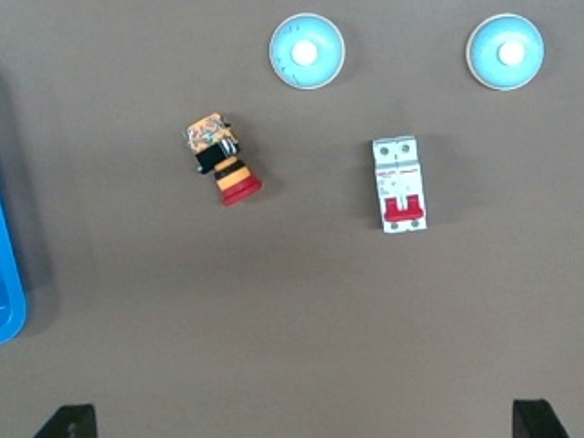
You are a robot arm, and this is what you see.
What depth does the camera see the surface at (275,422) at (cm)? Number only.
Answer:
69.9
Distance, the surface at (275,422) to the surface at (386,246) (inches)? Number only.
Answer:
8.1
